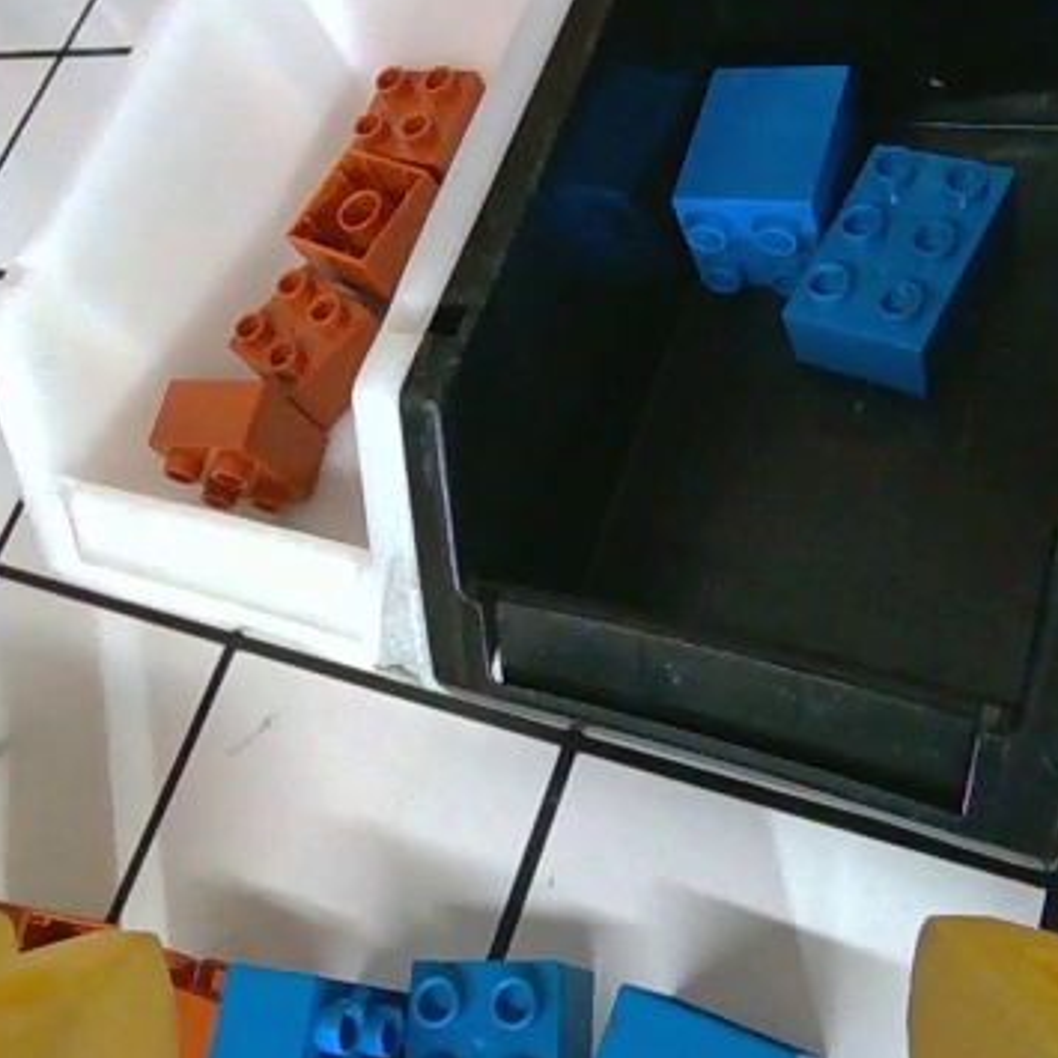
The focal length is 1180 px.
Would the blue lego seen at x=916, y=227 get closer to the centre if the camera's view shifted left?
no
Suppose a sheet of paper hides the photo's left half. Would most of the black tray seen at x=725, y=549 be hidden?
no
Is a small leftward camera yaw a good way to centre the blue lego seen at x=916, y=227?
no
